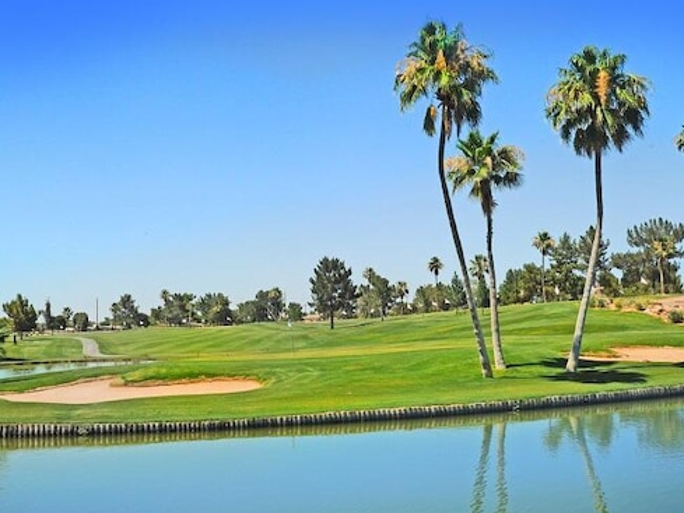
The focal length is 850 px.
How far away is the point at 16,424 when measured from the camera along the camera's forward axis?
33851 millimetres

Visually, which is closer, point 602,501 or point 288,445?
point 602,501

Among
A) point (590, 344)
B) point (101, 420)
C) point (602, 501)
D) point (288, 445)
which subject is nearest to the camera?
point (602, 501)

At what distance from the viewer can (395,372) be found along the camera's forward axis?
44950 millimetres

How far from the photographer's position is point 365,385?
42.2 m

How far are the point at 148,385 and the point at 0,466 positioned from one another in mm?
21413

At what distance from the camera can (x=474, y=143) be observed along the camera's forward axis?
45387 mm

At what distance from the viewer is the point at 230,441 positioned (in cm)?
3047

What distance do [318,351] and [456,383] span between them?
32.0 meters

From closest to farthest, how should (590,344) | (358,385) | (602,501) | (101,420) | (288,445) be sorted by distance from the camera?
1. (602,501)
2. (288,445)
3. (101,420)
4. (358,385)
5. (590,344)

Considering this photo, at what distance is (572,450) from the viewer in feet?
83.8

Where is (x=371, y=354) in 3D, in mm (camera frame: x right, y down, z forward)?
(1899, 6312, 55000)

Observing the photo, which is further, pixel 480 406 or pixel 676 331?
pixel 676 331

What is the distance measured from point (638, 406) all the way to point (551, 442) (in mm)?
10917

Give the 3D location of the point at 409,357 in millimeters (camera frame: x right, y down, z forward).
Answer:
(3876, 5811, 49129)

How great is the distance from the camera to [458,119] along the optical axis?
4345cm

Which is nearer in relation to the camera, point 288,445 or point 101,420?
point 288,445

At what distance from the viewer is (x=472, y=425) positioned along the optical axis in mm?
32026

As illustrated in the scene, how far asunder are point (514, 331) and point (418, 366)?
1228 inches

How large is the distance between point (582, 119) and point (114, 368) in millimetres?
32452

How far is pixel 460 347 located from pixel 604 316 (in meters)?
26.5

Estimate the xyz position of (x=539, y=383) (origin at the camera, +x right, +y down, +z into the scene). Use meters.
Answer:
(9.58, 6.18, 41.08)

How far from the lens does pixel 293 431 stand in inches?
1264
